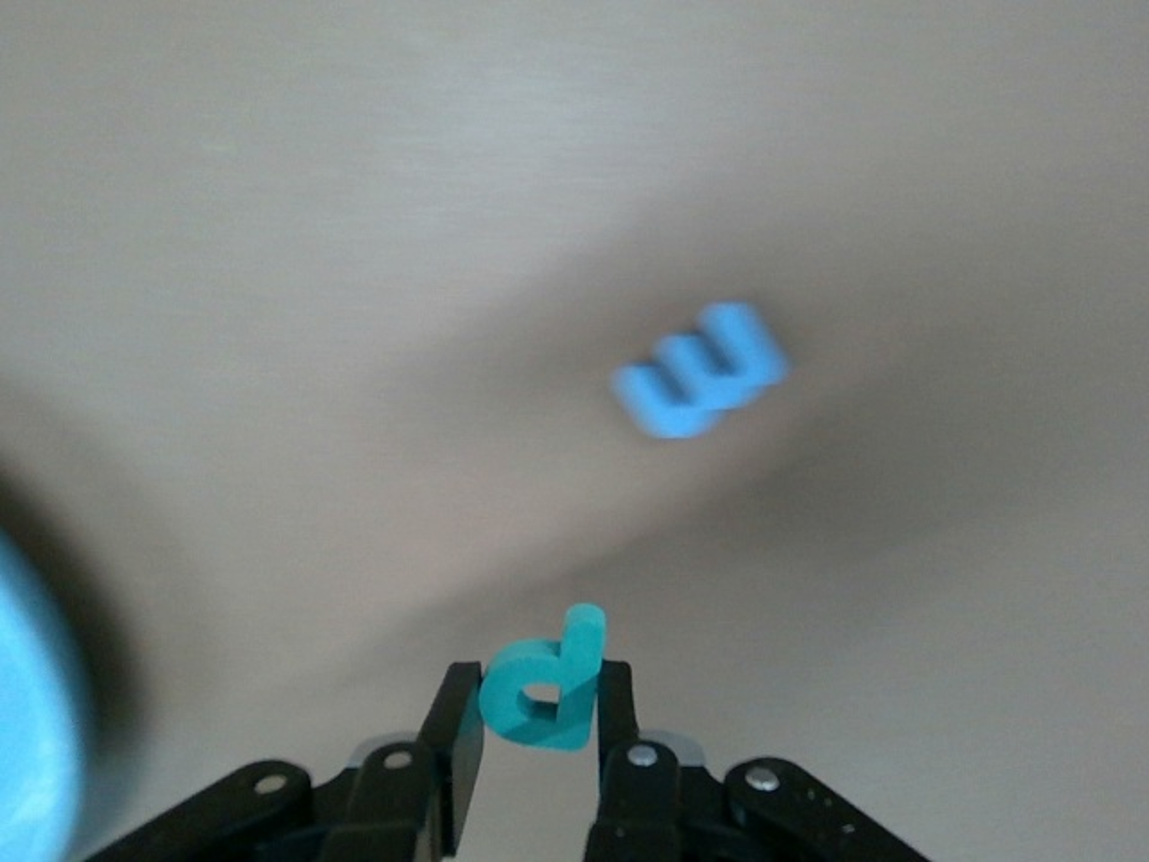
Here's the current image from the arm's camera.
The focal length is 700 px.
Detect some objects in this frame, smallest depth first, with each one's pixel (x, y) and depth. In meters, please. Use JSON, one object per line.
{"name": "blue letter m", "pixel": [733, 356], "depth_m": 0.178}
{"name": "light blue round object", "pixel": [42, 686], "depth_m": 0.194}

